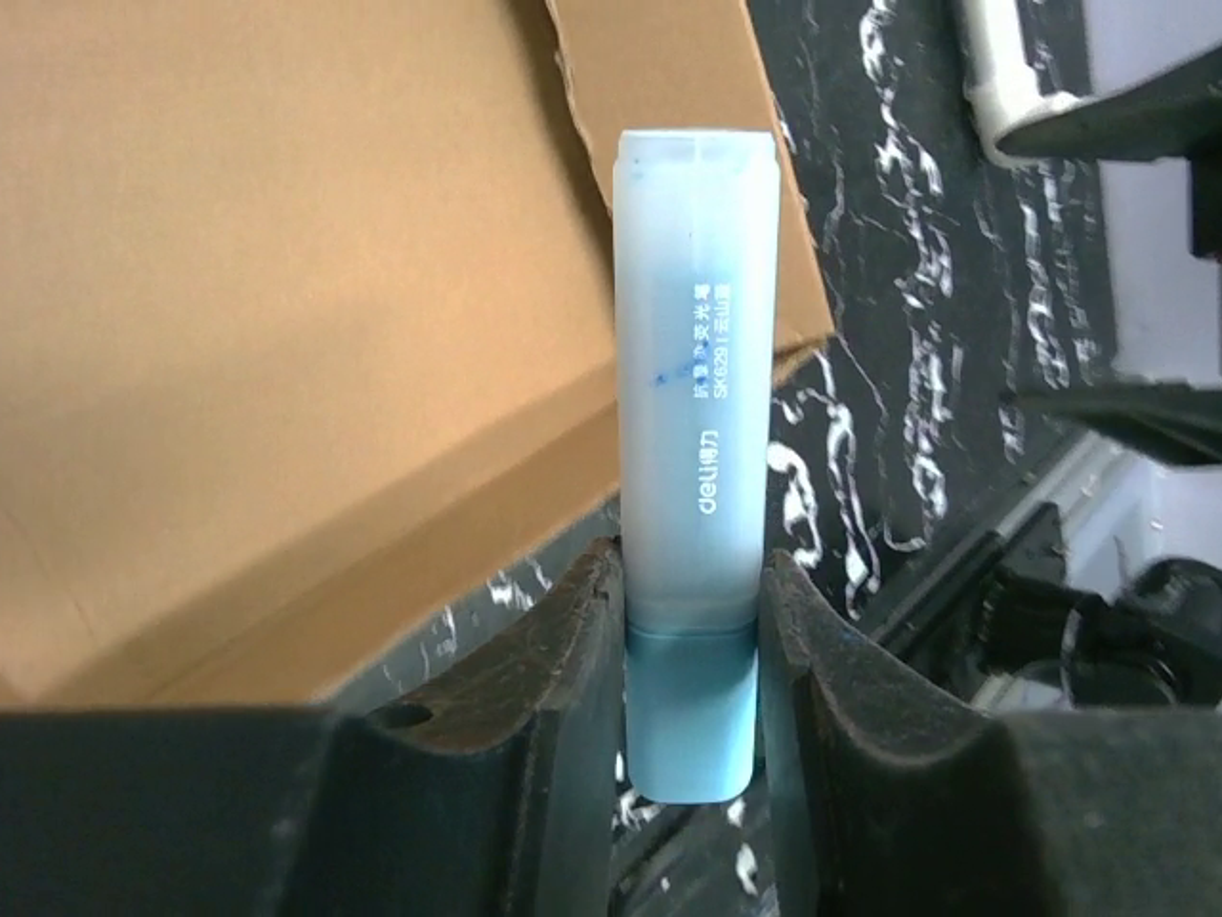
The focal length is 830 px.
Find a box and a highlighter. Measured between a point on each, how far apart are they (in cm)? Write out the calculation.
Box: pixel (262, 272), depth ≈ 22.6 cm
Highlighter: pixel (694, 176), depth ≈ 10.8 cm
Difference in the image plane ≈ 12.1 cm
Depth difference = 22.6 − 10.8 = 11.8 cm
Straight-line distance = √(difference in the image plane² + depth difference²) = √(12.1² + 11.8²) = 16.9 cm
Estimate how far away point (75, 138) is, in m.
0.195
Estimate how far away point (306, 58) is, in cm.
22.8
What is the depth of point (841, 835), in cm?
5.9
